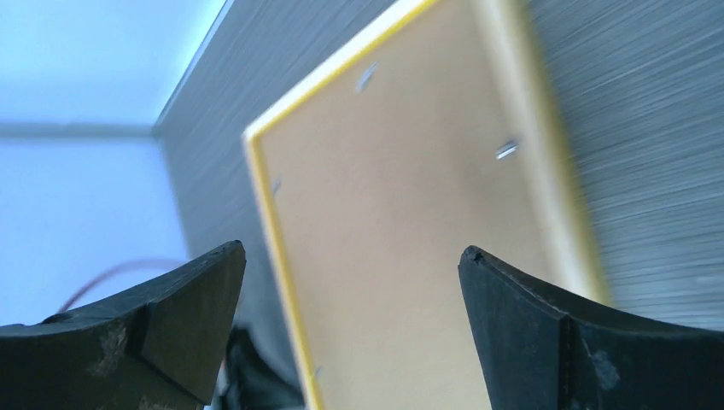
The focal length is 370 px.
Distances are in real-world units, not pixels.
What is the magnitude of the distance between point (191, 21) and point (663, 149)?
0.55 m

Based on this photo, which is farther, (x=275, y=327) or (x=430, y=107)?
(x=275, y=327)

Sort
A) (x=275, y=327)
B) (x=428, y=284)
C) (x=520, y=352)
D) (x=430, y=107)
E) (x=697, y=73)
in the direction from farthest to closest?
(x=275, y=327) → (x=428, y=284) → (x=430, y=107) → (x=697, y=73) → (x=520, y=352)

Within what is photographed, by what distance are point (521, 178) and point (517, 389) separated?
171 millimetres

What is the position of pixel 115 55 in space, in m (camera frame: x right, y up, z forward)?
(-0.349, 0.223, 0.527)

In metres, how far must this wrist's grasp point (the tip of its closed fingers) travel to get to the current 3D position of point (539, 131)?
0.15

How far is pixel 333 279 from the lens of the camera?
39.3 centimetres

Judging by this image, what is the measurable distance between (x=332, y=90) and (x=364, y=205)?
0.11 m

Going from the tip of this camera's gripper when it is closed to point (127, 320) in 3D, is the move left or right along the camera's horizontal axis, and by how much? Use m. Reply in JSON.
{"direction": "left", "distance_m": 0.045}

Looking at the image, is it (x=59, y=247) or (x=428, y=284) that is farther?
(x=59, y=247)

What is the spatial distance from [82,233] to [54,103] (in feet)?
0.75

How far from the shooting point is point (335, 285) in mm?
391

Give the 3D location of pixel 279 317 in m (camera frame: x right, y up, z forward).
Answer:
(-0.103, -0.142, 0.486)

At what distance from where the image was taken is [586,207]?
0.21 metres

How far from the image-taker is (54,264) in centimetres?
63.2

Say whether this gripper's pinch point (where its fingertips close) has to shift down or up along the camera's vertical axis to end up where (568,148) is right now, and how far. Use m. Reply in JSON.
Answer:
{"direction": "up", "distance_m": 0.055}

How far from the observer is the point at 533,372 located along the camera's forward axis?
0.09 m

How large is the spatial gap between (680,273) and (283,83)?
0.38 m

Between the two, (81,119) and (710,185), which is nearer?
(710,185)

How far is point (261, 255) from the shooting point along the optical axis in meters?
0.50

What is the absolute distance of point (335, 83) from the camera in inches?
13.75

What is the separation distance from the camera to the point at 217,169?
0.56 meters

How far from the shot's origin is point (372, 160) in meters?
0.33

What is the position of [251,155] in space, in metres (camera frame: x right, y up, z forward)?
(-0.132, 0.067, 0.459)

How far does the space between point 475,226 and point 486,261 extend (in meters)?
0.15

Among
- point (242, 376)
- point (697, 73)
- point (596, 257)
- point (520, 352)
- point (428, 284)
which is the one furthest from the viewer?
point (242, 376)

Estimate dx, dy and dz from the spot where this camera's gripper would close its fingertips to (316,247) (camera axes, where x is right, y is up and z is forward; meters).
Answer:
(-0.042, -0.023, 0.257)
